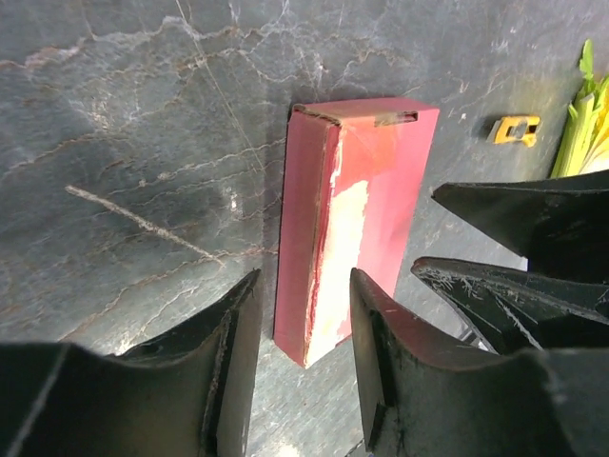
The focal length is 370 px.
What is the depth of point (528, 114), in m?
0.383
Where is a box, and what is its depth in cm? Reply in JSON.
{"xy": [356, 156], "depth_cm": 14.8}
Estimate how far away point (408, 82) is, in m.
0.204
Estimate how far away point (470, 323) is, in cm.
19.5
